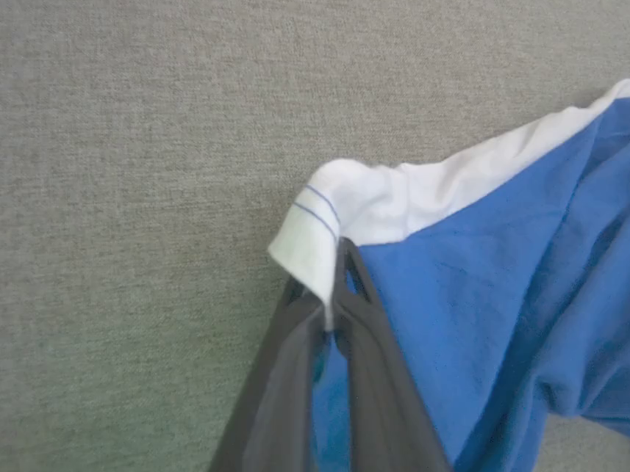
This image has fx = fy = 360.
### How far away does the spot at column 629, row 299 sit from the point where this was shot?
14.6 centimetres

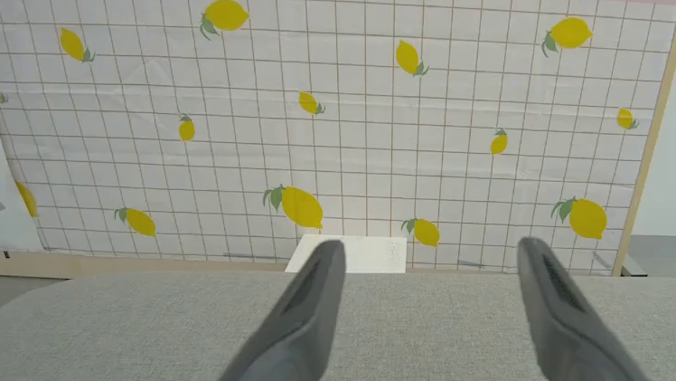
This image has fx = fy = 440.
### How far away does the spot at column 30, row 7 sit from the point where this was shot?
85.2 centimetres

